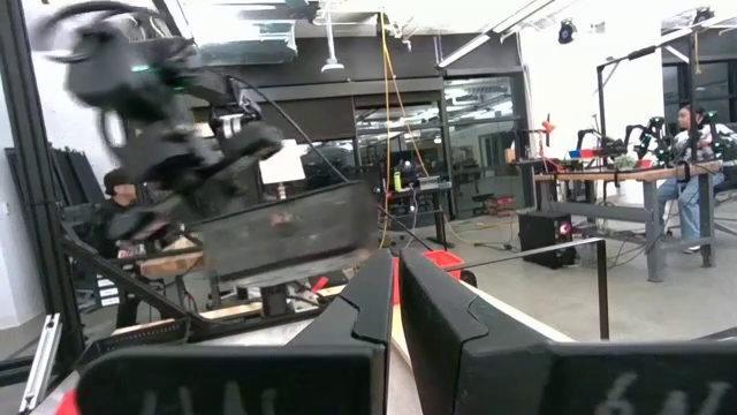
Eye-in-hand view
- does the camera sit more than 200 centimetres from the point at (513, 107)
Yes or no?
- Yes
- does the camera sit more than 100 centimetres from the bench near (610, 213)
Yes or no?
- Yes
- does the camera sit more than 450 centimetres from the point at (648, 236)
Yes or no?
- No
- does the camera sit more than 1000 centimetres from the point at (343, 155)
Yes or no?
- No
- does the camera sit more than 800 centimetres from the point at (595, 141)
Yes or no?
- No
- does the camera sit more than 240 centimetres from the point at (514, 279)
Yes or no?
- Yes
